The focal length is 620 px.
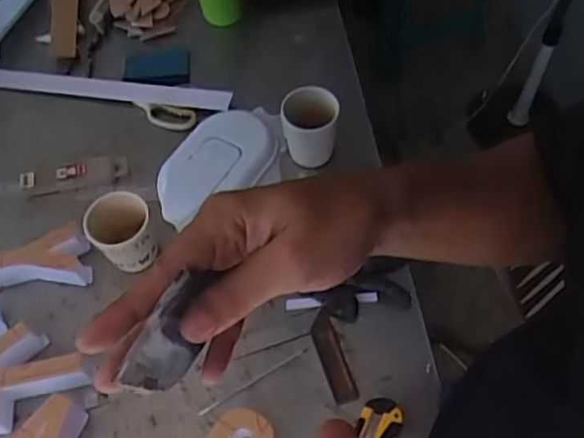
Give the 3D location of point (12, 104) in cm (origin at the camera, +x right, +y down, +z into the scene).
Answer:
(-43.2, -17.7, 96.1)

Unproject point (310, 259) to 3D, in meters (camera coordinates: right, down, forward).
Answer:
(0.009, 0.019, 0.289)

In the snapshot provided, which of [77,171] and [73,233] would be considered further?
[77,171]

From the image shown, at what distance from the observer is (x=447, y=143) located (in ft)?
5.95

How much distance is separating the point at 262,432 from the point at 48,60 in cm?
73.2

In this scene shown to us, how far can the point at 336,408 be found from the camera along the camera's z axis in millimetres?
688

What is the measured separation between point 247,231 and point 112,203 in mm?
501

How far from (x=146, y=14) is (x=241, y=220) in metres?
0.86

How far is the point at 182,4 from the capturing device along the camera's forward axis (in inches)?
41.42

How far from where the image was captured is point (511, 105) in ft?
5.59

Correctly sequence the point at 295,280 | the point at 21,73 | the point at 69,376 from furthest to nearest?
the point at 21,73, the point at 69,376, the point at 295,280

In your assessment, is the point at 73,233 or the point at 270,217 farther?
the point at 73,233

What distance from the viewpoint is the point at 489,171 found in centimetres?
40.1

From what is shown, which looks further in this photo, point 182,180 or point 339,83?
point 339,83

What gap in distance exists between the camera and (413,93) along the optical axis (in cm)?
177.9

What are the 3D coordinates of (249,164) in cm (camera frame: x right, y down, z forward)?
(-4.3, -5.7, 63.6)

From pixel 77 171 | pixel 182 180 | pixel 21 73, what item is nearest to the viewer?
pixel 182 180

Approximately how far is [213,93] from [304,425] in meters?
0.51

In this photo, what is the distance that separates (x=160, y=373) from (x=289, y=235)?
0.299 feet

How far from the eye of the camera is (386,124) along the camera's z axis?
176.1cm

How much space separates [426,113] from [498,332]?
690 millimetres

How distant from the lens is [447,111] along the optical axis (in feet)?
6.14

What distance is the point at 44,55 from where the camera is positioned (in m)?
1.05
